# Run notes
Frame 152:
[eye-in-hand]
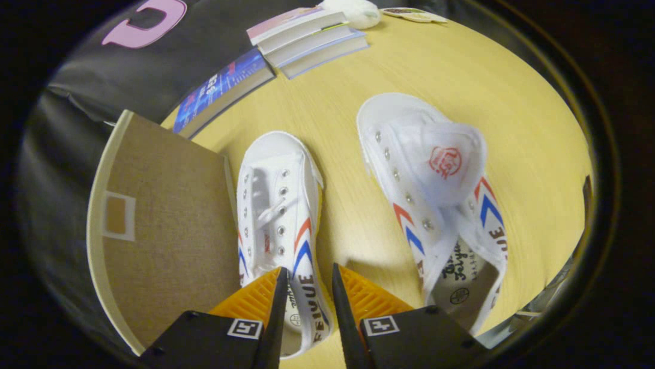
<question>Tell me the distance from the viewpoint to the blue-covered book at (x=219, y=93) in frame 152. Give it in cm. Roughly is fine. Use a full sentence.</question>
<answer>The blue-covered book at (x=219, y=93) in frame 152 has a depth from the camera of 29 cm.</answer>
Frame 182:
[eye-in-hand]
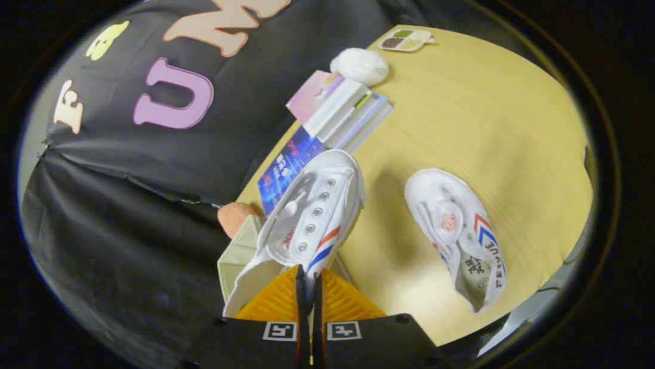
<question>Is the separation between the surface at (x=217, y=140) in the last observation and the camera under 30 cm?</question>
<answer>No</answer>
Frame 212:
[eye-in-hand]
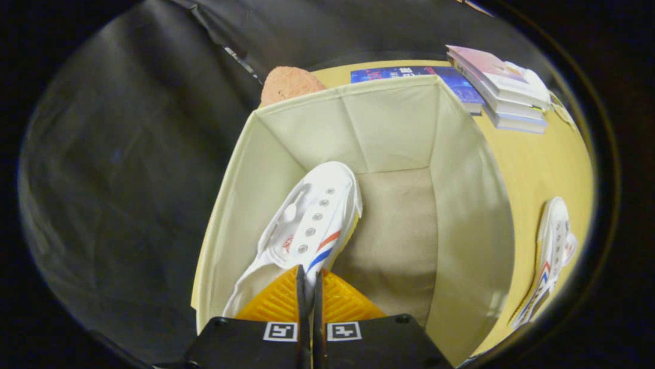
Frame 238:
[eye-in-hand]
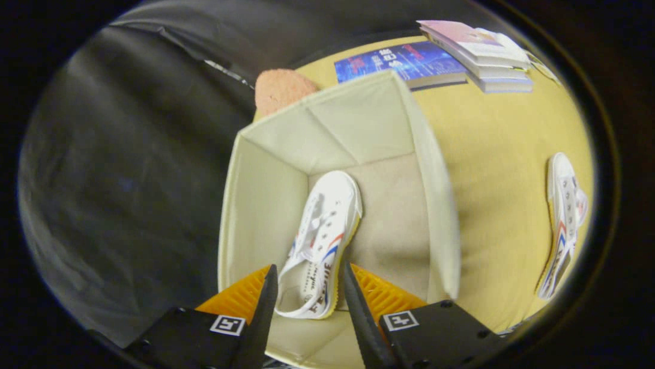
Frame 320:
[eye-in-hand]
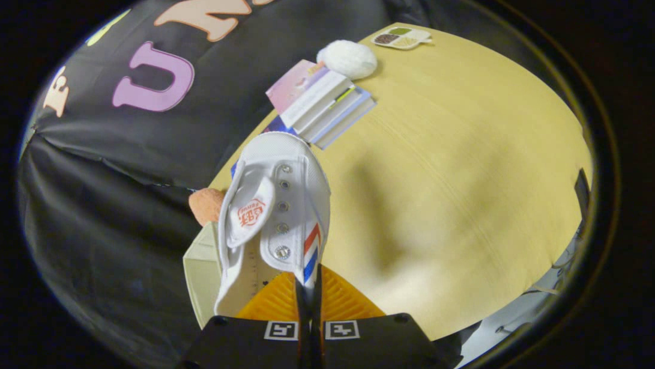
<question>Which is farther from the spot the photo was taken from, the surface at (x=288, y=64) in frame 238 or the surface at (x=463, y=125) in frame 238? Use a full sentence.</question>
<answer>Of the surface at (x=288, y=64) in frame 238 and the surface at (x=463, y=125) in frame 238, the one with the larger depth is the surface at (x=288, y=64) in frame 238.</answer>
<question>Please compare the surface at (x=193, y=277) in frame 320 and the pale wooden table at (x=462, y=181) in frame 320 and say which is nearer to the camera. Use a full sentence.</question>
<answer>For the surface at (x=193, y=277) in frame 320 versus the pale wooden table at (x=462, y=181) in frame 320, closer to the camera is the pale wooden table at (x=462, y=181) in frame 320.</answer>
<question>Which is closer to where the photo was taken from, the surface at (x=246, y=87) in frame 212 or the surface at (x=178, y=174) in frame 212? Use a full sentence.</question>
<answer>Of the surface at (x=246, y=87) in frame 212 and the surface at (x=178, y=174) in frame 212, nearest the camera position is the surface at (x=178, y=174) in frame 212.</answer>
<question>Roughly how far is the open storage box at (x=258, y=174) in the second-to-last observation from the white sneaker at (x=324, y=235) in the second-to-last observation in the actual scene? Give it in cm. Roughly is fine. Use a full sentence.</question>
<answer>The estimated distance from the white sneaker at (x=324, y=235) in the second-to-last observation to the open storage box at (x=258, y=174) in the second-to-last observation is 12 cm.</answer>
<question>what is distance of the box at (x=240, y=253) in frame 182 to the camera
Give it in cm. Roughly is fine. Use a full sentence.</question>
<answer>Measured from the camera, the box at (x=240, y=253) in frame 182 is 35 cm away.</answer>
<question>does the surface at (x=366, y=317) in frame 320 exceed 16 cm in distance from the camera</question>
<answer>No</answer>
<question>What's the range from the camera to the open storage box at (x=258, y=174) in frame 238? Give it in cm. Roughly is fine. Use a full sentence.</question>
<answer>Measured from the camera, the open storage box at (x=258, y=174) in frame 238 is 23 cm away.</answer>
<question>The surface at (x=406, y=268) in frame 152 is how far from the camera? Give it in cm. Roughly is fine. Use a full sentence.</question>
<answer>The image puts the surface at (x=406, y=268) in frame 152 at a depth of 15 cm.</answer>
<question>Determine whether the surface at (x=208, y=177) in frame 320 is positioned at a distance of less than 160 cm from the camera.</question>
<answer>Yes</answer>
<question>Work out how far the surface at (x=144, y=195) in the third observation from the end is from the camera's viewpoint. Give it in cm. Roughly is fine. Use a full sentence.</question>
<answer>In camera coordinates, the surface at (x=144, y=195) in the third observation from the end has a depth of 32 cm.</answer>
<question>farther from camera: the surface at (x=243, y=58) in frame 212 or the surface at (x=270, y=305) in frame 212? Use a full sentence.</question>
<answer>Between the surface at (x=243, y=58) in frame 212 and the surface at (x=270, y=305) in frame 212, the one lying at greater depth is the surface at (x=243, y=58) in frame 212.</answer>
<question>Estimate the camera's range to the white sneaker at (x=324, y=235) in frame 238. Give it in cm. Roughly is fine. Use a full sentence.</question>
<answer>Measured from the camera, the white sneaker at (x=324, y=235) in frame 238 is 24 cm away.</answer>
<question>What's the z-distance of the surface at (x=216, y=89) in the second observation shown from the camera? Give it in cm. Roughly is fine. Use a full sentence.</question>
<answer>The camera depth at the surface at (x=216, y=89) in the second observation shown is 54 cm.</answer>
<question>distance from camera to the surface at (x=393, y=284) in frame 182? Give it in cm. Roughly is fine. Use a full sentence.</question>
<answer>The distance from the camera to the surface at (x=393, y=284) in frame 182 is 27 cm.</answer>
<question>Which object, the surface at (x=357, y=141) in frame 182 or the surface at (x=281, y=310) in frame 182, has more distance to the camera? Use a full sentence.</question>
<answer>Of the surface at (x=357, y=141) in frame 182 and the surface at (x=281, y=310) in frame 182, the more distant from the viewpoint is the surface at (x=357, y=141) in frame 182.</answer>
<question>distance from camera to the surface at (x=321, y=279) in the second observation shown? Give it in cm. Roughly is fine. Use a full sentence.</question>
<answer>The camera depth at the surface at (x=321, y=279) in the second observation shown is 12 cm.</answer>
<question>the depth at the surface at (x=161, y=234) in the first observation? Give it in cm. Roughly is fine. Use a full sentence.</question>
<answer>The surface at (x=161, y=234) in the first observation sits 12 cm from the camera.</answer>
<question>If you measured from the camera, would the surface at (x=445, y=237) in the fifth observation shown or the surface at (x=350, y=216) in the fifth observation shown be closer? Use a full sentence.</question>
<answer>Comparing the surface at (x=445, y=237) in the fifth observation shown and the surface at (x=350, y=216) in the fifth observation shown, the smaller distance from the camera belongs to the surface at (x=445, y=237) in the fifth observation shown.</answer>
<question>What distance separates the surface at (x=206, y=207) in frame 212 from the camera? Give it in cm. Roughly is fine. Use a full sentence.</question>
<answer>Judging by eye, the surface at (x=206, y=207) in frame 212 is 48 cm from the camera.</answer>
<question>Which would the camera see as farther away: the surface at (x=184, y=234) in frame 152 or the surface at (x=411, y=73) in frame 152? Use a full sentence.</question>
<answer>Of the pair the surface at (x=184, y=234) in frame 152 and the surface at (x=411, y=73) in frame 152, the one farther out is the surface at (x=411, y=73) in frame 152.</answer>
